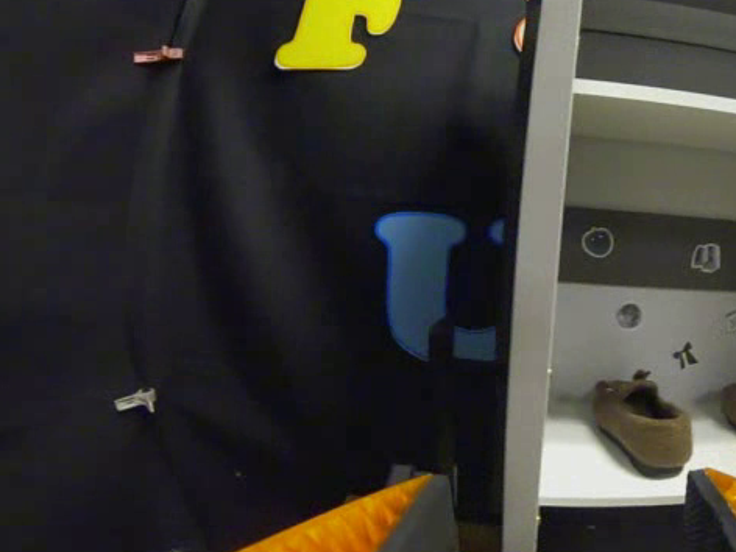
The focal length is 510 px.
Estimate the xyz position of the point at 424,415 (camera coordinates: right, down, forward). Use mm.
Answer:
(102, 327, 1002)

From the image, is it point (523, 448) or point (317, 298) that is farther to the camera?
point (317, 298)

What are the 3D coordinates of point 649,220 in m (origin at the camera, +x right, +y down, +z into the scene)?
(0.390, -0.088, 0.612)

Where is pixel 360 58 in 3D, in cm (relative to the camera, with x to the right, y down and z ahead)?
(-4.6, -48.4, 92.7)

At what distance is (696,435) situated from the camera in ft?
1.728

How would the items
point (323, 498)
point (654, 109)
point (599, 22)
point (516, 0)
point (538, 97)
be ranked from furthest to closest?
point (323, 498)
point (516, 0)
point (599, 22)
point (654, 109)
point (538, 97)

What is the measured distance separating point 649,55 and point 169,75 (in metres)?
0.924

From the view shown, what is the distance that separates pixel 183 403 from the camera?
99.3 centimetres

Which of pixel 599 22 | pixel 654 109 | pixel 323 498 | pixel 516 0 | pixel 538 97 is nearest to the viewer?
pixel 538 97

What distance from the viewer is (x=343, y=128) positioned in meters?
0.944

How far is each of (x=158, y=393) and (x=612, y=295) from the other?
36.16 inches

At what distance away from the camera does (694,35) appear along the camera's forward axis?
513mm

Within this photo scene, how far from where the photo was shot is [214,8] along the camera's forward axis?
3.060 feet

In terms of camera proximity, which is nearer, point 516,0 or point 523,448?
point 523,448

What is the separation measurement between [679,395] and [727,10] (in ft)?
2.133

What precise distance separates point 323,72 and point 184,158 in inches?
13.46

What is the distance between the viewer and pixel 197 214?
975mm

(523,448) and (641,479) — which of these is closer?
(523,448)

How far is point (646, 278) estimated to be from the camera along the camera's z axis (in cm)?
62.9

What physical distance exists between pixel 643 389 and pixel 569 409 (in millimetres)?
137

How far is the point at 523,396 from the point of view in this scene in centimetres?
18.4

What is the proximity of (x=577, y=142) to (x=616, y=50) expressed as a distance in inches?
7.31

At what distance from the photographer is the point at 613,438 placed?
55.7 cm
